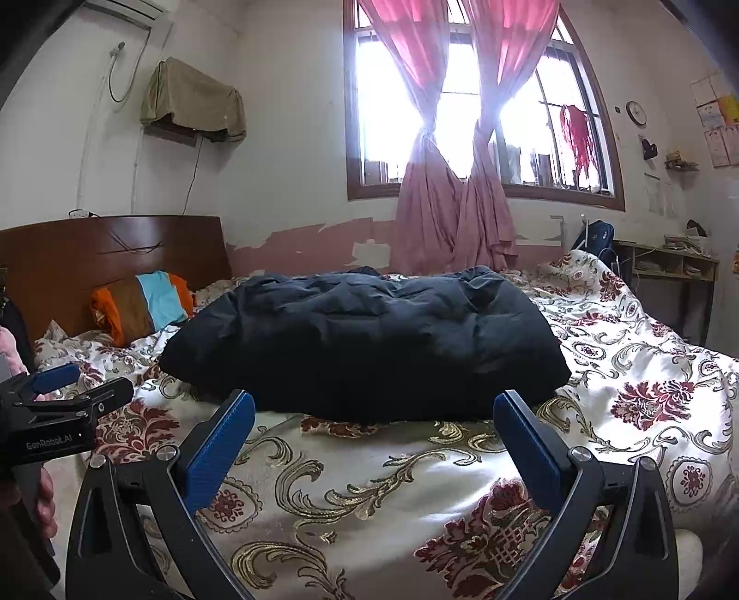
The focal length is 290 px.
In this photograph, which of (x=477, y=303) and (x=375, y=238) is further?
(x=375, y=238)

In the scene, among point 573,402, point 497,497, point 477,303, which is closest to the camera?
point 497,497

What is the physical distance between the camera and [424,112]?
1.316 meters

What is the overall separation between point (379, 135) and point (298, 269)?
95.3 cm

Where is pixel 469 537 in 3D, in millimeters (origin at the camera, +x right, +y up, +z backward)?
(70, -162, -147)

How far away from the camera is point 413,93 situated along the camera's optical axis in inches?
50.37

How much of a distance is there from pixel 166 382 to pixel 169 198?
1.362 m

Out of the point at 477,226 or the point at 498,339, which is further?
the point at 477,226

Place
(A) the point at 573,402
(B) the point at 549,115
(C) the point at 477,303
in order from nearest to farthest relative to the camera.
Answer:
1. (A) the point at 573,402
2. (C) the point at 477,303
3. (B) the point at 549,115

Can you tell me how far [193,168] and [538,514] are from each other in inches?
79.48

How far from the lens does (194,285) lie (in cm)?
136.5

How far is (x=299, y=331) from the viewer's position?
0.316 metres

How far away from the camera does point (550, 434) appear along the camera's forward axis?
0.236 feet

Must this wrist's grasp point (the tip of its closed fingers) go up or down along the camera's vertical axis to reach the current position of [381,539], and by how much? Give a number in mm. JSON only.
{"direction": "down", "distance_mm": 134}

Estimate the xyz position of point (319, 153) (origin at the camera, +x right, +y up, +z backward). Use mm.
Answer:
(-309, 943, -1487)

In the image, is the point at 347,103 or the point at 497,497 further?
the point at 347,103

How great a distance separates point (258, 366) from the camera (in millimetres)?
310

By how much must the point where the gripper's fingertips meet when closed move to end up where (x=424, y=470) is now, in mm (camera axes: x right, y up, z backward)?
(41, -92, -74)

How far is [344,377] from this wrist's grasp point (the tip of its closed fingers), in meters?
0.168

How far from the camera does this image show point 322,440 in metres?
0.266

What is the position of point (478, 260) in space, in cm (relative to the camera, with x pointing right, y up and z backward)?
(55.4, 27.2, -139.8)

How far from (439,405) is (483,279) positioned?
223mm

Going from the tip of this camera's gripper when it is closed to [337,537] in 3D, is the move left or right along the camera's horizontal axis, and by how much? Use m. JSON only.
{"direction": "left", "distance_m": 0.028}

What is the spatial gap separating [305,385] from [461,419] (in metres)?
0.174

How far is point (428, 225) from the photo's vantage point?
4.633ft

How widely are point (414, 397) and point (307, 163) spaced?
1632mm

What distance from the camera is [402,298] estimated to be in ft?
1.252
